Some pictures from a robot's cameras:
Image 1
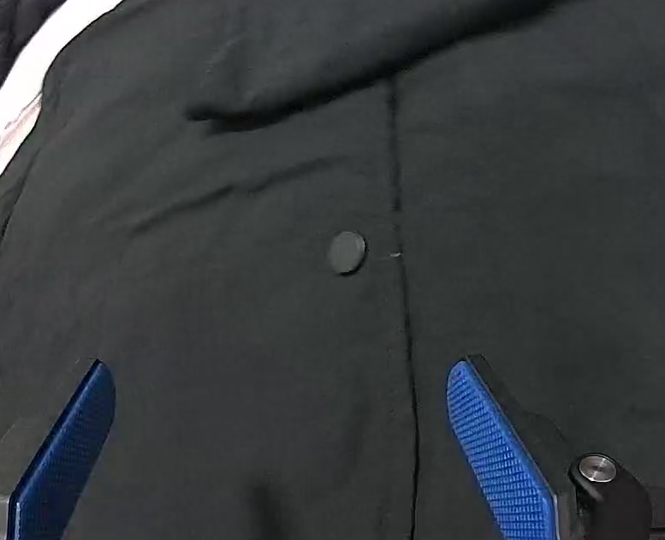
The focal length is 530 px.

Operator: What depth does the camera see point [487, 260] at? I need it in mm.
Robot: around 128 mm
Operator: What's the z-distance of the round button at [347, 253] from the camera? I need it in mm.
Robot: around 154 mm
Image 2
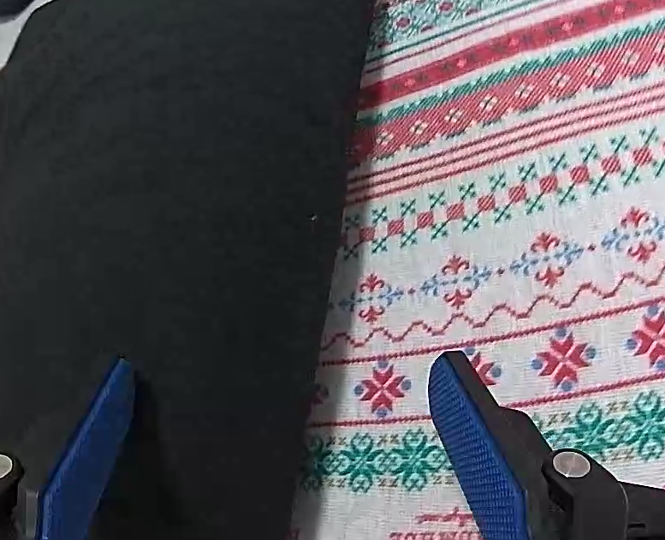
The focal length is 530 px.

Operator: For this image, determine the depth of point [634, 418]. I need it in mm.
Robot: around 128 mm
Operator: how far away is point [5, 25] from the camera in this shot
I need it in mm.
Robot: around 644 mm
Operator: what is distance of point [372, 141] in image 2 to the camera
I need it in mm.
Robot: around 213 mm
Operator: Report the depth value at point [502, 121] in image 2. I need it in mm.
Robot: around 188 mm
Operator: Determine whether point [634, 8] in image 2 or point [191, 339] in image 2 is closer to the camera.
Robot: point [191, 339] in image 2
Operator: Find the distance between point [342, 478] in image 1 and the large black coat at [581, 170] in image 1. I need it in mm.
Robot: around 98 mm
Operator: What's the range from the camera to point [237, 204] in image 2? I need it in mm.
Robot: around 154 mm
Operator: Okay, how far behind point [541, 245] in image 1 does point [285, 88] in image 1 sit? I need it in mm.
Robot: around 73 mm
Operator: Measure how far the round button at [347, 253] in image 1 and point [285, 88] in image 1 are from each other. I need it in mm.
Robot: around 78 mm
